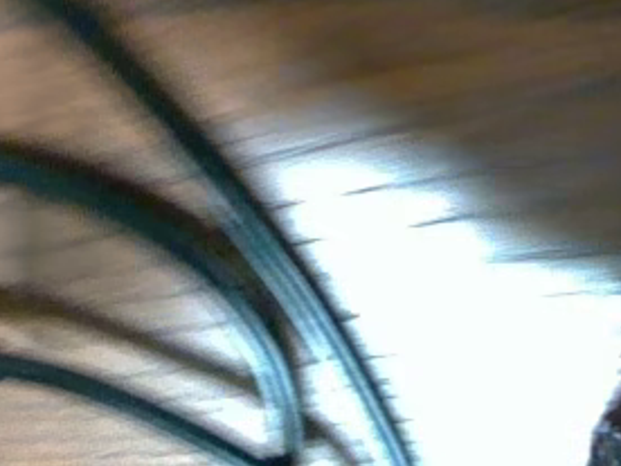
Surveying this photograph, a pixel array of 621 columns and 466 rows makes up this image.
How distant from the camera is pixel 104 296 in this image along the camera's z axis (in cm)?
9.5

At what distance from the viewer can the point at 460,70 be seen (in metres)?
0.072

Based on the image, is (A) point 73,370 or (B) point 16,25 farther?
(A) point 73,370

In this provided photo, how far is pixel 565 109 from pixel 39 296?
0.070 meters

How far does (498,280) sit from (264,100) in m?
0.033

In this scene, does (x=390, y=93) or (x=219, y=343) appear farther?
(x=219, y=343)

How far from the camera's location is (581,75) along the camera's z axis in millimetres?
70

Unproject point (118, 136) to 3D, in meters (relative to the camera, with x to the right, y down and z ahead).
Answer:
(-0.022, -0.011, 0.084)

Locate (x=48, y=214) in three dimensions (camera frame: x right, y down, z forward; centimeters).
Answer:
(-3.3, -0.2, 9.1)

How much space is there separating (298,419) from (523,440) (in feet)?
0.095

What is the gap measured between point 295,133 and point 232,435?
0.153ft

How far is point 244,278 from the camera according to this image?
8.9cm

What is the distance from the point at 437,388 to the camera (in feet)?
0.299

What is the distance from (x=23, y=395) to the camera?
0.108m

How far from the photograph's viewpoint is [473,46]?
0.233ft

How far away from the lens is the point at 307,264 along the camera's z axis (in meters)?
0.086

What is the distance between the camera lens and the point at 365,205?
3.20 inches

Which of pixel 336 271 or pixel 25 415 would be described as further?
pixel 25 415

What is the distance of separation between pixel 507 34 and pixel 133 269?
0.052m

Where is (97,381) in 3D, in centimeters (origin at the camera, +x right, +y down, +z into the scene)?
(-3.0, 2.1, 10.2)
